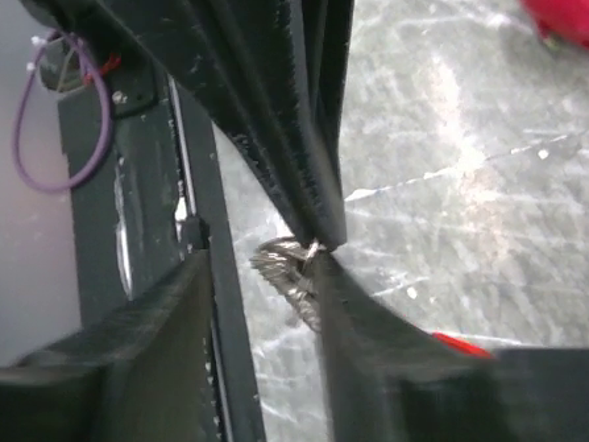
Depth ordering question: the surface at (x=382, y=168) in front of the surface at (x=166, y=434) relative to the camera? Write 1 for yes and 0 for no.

0

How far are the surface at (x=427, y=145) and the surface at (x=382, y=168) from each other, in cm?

approx. 4.0 cm

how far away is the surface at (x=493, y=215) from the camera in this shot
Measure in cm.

approx. 39.0 cm

